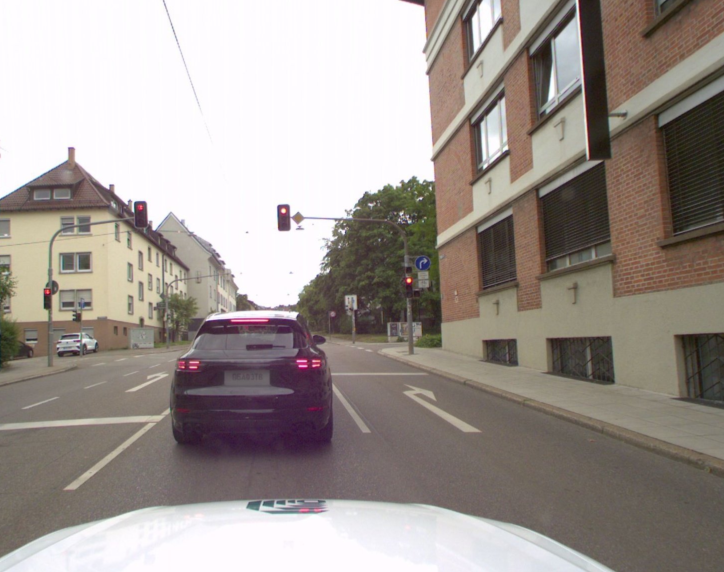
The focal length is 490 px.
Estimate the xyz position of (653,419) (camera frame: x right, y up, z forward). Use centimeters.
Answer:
(378, -179, 716)

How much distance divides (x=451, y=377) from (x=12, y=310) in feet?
117

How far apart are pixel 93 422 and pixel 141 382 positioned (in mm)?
5373

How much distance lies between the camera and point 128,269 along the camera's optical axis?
130 ft

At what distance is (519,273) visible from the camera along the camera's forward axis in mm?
14215

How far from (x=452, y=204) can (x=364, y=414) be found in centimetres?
1300

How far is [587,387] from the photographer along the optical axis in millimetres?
10012

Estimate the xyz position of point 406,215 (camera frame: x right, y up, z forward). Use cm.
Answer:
(329, 596, 4388)

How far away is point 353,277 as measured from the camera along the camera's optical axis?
147ft

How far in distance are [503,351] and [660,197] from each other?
7155mm

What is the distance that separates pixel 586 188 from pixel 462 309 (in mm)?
7558

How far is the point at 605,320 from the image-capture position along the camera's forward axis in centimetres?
1070

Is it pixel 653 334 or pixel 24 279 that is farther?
pixel 24 279

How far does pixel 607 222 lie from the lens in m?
10.8

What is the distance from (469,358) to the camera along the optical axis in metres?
16.9

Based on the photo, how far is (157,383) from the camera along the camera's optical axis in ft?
38.0

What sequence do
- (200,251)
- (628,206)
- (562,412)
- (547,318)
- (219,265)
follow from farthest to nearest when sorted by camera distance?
1. (219,265)
2. (200,251)
3. (547,318)
4. (628,206)
5. (562,412)

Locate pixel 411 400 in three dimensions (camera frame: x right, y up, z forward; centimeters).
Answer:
(83, -214, 928)

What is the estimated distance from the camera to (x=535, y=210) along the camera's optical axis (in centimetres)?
1335

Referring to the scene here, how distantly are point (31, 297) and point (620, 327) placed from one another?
126 ft

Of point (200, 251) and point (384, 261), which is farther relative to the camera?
point (200, 251)

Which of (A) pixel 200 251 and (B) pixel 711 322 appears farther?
(A) pixel 200 251

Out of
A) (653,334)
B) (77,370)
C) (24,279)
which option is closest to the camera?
(653,334)
